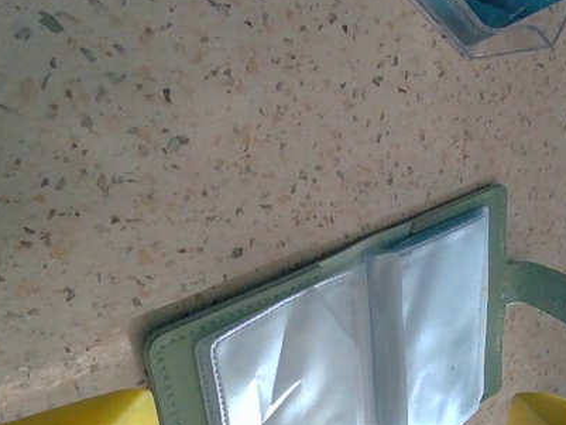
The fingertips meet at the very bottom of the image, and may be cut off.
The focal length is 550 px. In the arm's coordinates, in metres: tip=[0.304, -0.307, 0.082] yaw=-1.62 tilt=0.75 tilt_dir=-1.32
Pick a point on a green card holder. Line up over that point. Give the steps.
Green card holder: at (350, 373)
Where the gripper would land: (154, 294)
Gap right in the picture ≈ 0.062 m
Gap up in the picture ≈ -0.043 m
Picture right, in the arm's axes = (cos(yaw), sin(yaw)) = (cos(-1.62), sin(-1.62)) = (-0.049, -0.999)
Picture up, in the arm's axes = (-sin(yaw), cos(yaw)) = (0.999, -0.049)
Move = gap right * picture right + gap up * picture up = 0.062 * (-0.049, -0.999) + (-0.043) * (0.999, -0.049) = (-0.046, -0.060) m
Target = tip + move = (0.304, -0.307) + (-0.046, -0.060) = (0.258, -0.367) m
Distance to move = sqrt((-0.046)^2 + (-0.060)^2) = 0.076 m
Lined up before moving (within 0.02 m)? 0.076 >= 0.02, so no
